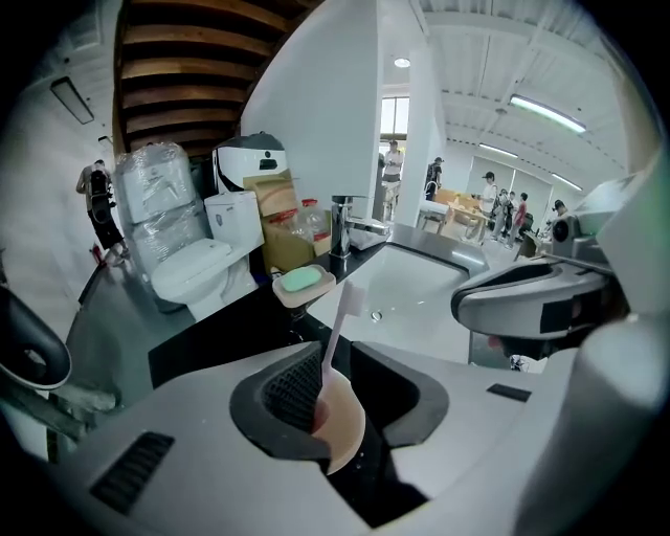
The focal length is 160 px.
Q1. How far would I have to move to get from the tap at (344, 225) to point (257, 281) in a straight line (cm)? No need to be exact. Reply in plain English.
A1. The Euclidean distance from the tap at (344, 225) to point (257, 281) measures 102 centimeters.

Q2. Between point (214, 198) and the toilet at (194, 263), what's the distance (cm)? No need to be exact. Reply in plain English.
A2. The toilet at (194, 263) lies at a distance from point (214, 198) of about 43 centimeters.

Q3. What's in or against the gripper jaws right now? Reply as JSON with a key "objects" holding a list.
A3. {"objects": ["cup with a toothbrush in it"]}

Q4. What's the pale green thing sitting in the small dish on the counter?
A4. It looks like a bar of soap.

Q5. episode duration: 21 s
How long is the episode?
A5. The episode is 21 s long.

Q6. What is the distance between the camera and the toilet at (194, 263) (cm)? No need to be exact. Reply in plain English.
A6. The camera is separated from the toilet at (194, 263) by 61 centimeters.

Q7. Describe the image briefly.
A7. A wrist or gripper camera looks over a mock bathroom counter with a sink, tap, soap and a cup with a toothbrush, with a toilet, boxes and people in a large white workspace behind.

